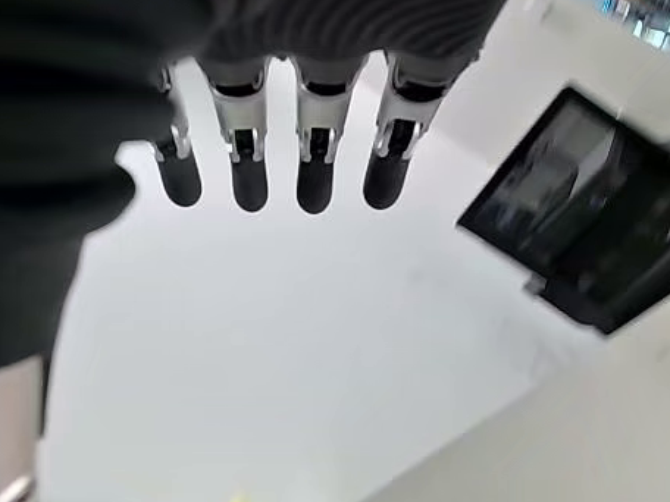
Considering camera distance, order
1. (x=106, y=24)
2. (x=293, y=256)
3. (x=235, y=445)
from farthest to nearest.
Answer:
(x=293, y=256)
(x=235, y=445)
(x=106, y=24)

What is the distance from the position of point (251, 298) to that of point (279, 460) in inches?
10.59

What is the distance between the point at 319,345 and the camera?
2.569 feet

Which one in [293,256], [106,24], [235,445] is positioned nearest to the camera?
[106,24]

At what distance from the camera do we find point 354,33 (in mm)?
84

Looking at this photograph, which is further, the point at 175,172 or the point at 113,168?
the point at 175,172

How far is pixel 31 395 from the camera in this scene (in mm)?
61

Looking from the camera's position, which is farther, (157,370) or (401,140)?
(157,370)

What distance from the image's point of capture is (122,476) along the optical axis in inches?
22.60

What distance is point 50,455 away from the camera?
1.830ft

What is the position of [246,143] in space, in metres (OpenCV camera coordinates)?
(-0.034, -0.041, 0.177)

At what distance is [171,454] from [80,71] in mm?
670

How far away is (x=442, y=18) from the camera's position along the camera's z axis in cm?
8.4

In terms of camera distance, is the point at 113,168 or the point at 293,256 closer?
the point at 113,168

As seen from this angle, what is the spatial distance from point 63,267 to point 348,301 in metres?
0.800

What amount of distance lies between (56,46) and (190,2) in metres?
0.017

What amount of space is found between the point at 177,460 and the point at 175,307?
0.240 metres

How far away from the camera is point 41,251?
0.053 metres

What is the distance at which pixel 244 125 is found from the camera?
6.53 inches

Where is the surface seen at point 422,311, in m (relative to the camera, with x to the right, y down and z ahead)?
(0.162, 0.116, 0.893)

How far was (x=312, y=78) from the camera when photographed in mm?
140

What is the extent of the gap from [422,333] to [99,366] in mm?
555

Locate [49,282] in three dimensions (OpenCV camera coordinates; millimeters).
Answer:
(-37, 4, 57)
